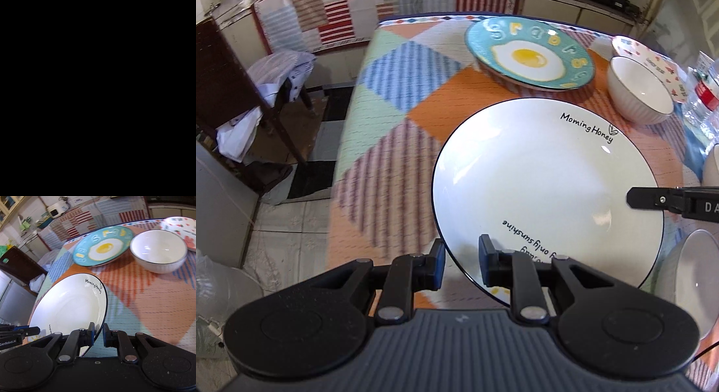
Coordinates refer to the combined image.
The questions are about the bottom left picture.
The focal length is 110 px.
The range from the camera to the tabletop near (x=151, y=304) is nineteen centimetres.
By my estimate, point (x=72, y=260) is thirty-nine centimetres from the camera.
Point (x=149, y=260) is at a depth of twenty-two centimetres.
The photo places point (x=189, y=259) at a depth of twenty centimetres.
Measured from the camera, the farther of point (x=138, y=209) and point (x=41, y=275) is point (x=41, y=275).
